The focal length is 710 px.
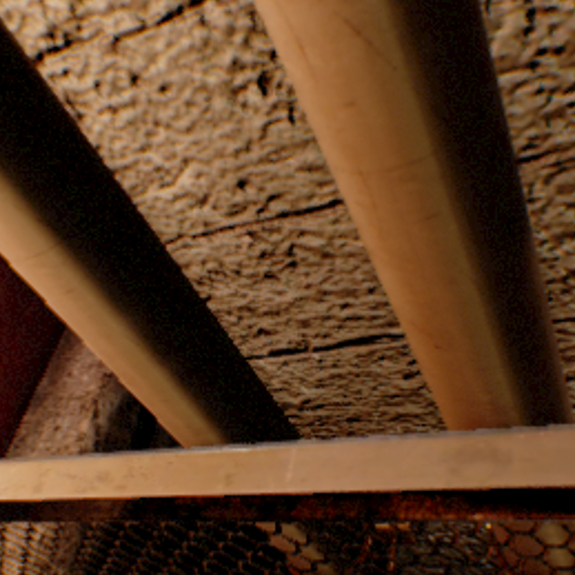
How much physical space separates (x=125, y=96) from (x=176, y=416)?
1.83ft

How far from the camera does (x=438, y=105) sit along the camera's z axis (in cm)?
75

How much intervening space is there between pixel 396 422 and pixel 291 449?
1035 millimetres

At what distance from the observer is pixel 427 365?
1051mm

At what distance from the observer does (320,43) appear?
27.7 inches

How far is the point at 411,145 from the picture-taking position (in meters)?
0.77

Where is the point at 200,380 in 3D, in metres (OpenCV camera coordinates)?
(-0.15, 0.17, 1.22)

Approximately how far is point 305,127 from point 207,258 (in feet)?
1.28

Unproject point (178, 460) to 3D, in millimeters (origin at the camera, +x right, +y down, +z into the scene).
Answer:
(-141, 225, 883)

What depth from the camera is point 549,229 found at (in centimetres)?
129

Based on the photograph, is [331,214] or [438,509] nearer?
[438,509]

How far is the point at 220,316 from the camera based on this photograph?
5.32ft

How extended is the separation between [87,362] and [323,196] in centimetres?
196

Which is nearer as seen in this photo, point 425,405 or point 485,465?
point 485,465

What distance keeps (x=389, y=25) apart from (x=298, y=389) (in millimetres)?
1204

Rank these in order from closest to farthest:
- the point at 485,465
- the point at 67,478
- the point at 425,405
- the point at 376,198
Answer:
the point at 485,465
the point at 376,198
the point at 67,478
the point at 425,405

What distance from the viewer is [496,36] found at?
1.06m

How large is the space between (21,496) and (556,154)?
965mm

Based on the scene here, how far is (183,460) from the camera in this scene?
2.89 feet

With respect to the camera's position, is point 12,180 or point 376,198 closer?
point 376,198

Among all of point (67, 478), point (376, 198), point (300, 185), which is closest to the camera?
point (376, 198)

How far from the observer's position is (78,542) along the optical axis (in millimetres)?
2545

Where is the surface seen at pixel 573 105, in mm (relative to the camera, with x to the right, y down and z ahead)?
(417, -258, 1116)
